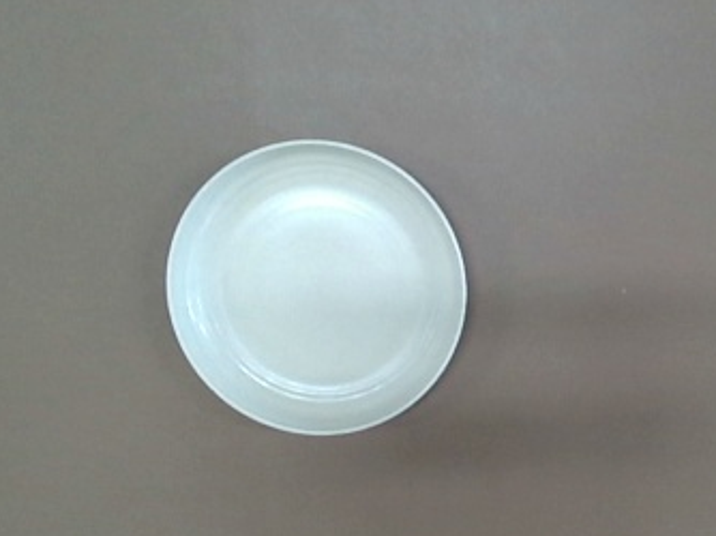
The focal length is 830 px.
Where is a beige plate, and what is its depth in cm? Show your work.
Location: (318, 288)
Edge pixels: (209, 180), (424, 395)
Size in pixels = sqrt((424 - 209)^2 + (395 - 180)^2) = 304 px
Actual size: about 20.0 cm
Distance from the camera = focal length * actual size / size in pixels = 830 * 20.0 / 304 = 54.6 cm
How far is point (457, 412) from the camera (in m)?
0.592
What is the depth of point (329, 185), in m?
0.555
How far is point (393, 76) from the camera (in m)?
0.545
